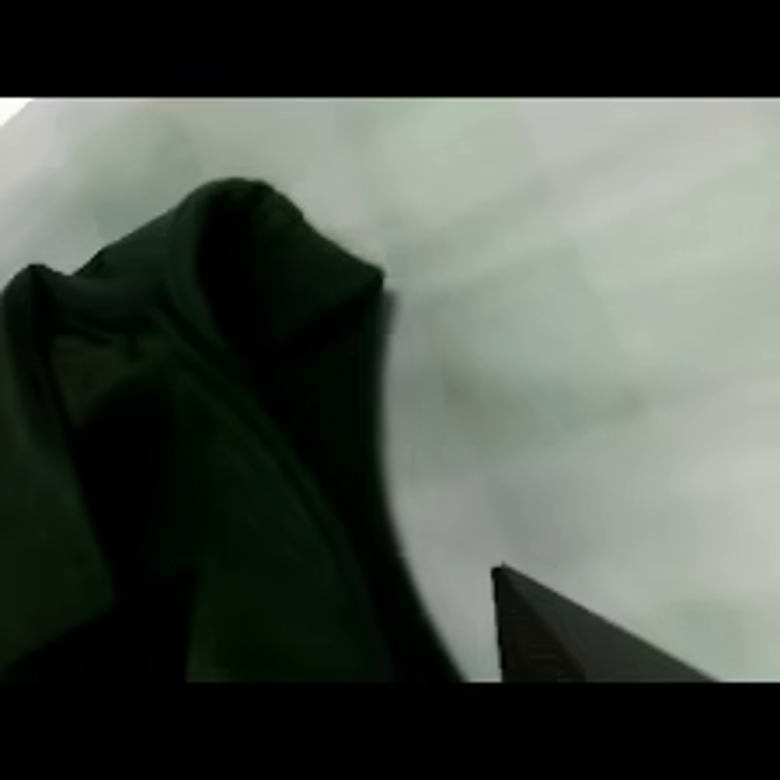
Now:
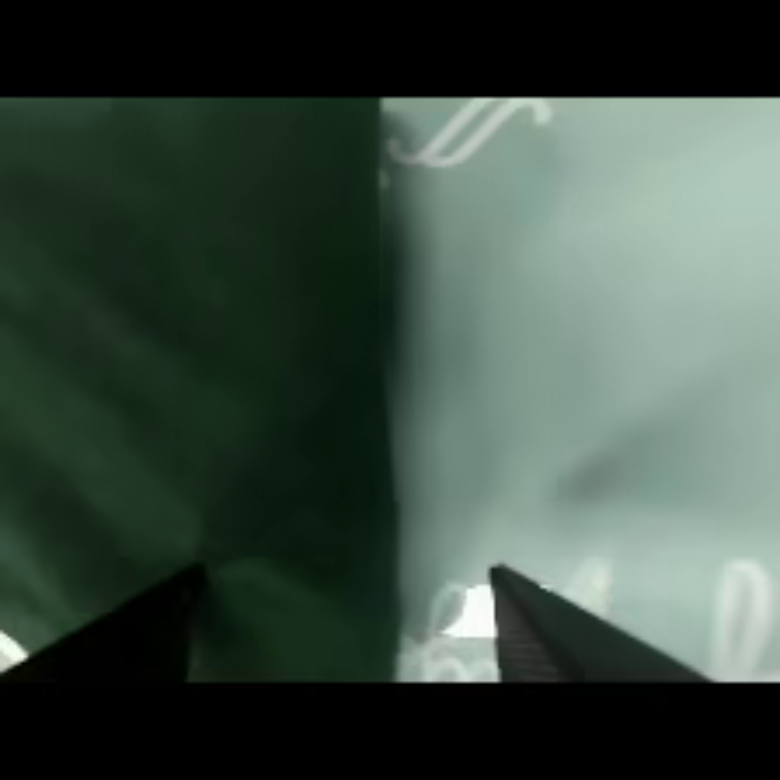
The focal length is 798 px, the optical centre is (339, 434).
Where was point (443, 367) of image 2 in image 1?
out of view
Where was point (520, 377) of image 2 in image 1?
out of view
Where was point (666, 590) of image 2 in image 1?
out of view
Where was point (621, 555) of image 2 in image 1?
out of view
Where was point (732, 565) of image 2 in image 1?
out of view
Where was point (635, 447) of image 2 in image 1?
out of view
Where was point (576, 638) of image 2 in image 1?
on the gripper
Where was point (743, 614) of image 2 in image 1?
out of view
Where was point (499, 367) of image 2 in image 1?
out of view
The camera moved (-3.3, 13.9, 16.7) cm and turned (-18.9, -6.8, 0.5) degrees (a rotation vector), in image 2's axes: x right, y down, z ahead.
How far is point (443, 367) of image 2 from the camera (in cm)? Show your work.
Same point in image 1: out of view, so can't triangulate
Depth ≈ 17.0 cm
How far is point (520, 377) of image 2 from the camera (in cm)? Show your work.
Same point in image 1: out of view, so can't triangulate
Depth ≈ 16.0 cm
